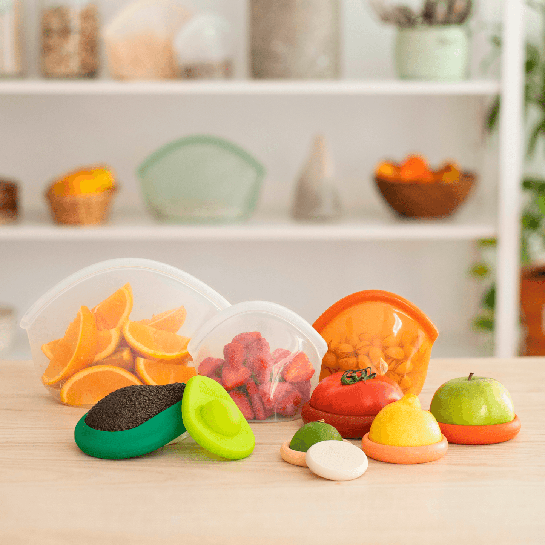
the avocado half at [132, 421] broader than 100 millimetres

No.

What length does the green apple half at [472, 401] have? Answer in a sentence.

From one end to the other, the green apple half at [472, 401] is roughly 74 millimetres.

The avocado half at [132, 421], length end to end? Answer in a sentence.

Along its longest axis, the avocado half at [132, 421] measures 98 millimetres.

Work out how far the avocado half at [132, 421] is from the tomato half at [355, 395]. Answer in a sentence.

Between the avocado half at [132, 421] and the tomato half at [355, 395], the distance is 207 millimetres.

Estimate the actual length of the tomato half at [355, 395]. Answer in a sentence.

From one end to the other, the tomato half at [355, 395] is roughly 87 millimetres.

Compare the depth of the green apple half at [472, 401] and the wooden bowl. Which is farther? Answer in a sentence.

Between the green apple half at [472, 401] and the wooden bowl, the more distant from the lens is the wooden bowl.

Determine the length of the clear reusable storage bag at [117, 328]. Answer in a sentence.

In real life, the clear reusable storage bag at [117, 328] is about 198 millimetres long.

